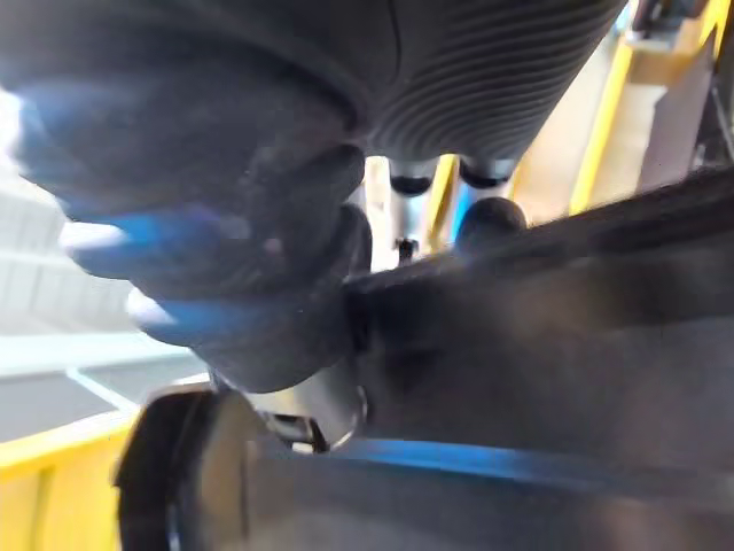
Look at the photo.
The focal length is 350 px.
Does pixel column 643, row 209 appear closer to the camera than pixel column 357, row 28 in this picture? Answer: Nope
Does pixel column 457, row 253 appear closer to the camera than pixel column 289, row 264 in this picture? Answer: Nope
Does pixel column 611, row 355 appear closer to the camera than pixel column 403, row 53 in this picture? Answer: Nope
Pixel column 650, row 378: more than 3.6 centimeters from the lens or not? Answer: Yep
